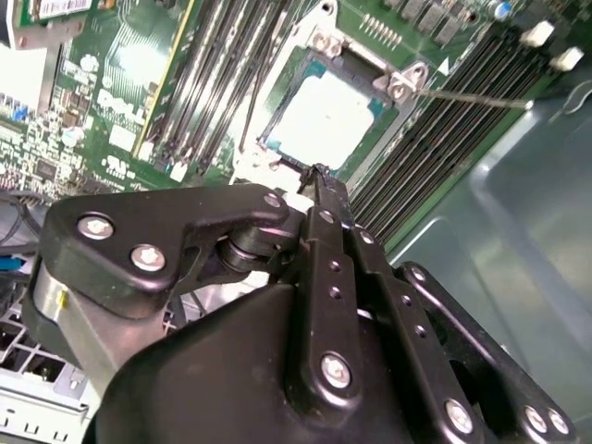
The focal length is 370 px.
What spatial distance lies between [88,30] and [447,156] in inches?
7.99

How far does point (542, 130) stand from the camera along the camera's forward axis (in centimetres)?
18.7

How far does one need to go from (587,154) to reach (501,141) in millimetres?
53

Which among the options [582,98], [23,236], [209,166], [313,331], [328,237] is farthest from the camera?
[23,236]

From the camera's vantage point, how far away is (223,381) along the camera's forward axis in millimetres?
60

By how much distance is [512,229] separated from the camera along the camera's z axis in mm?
175

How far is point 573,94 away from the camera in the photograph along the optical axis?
17.6 centimetres

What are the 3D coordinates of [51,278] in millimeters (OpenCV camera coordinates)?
(-47, 12, 70)

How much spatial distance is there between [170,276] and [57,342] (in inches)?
1.18

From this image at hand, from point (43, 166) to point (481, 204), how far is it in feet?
0.855

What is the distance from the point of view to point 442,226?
222mm

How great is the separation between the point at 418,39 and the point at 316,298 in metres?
0.156

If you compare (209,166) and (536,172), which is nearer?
(536,172)

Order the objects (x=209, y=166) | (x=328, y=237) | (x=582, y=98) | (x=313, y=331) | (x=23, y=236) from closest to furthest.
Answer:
(x=313, y=331) → (x=328, y=237) → (x=582, y=98) → (x=209, y=166) → (x=23, y=236)

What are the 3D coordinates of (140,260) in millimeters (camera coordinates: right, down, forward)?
(-30, 8, 70)

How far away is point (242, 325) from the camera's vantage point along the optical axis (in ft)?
0.239

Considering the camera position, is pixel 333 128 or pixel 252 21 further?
pixel 333 128

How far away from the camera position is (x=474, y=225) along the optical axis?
0.200 metres

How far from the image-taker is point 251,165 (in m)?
0.216

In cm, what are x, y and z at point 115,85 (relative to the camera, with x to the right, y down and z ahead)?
(-9.7, -7.2, 19.6)

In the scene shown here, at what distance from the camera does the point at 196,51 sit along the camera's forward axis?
0.182 m

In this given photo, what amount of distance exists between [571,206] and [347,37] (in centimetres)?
12.7
